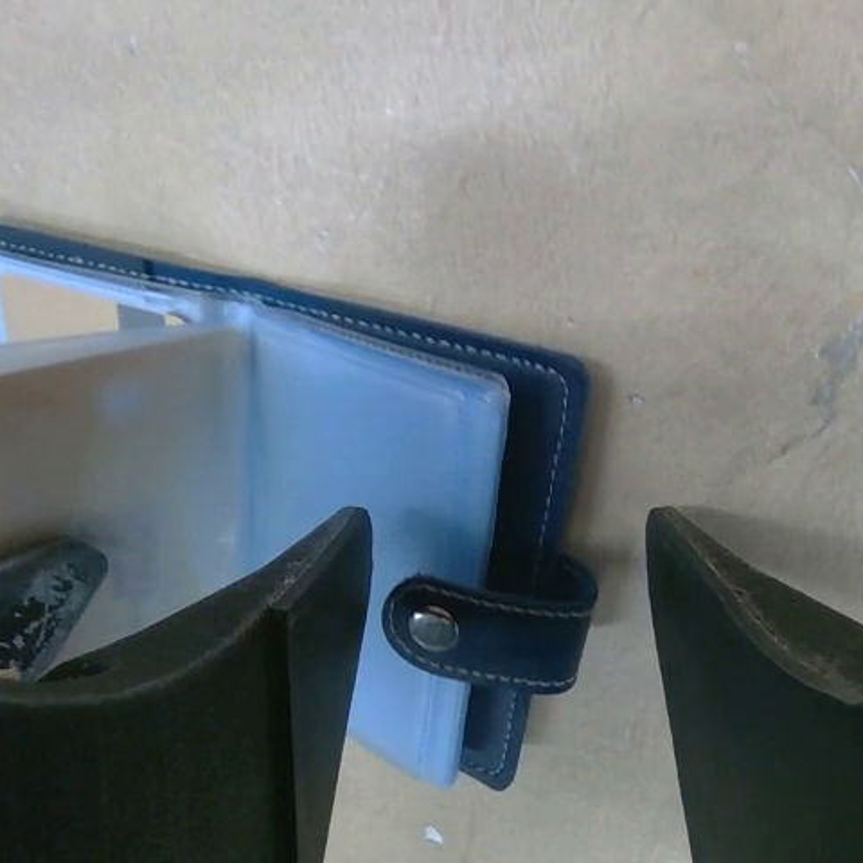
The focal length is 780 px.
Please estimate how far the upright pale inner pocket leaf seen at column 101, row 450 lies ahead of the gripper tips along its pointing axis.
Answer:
About 0.4 in.
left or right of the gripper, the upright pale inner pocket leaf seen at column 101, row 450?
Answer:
Looks like left.
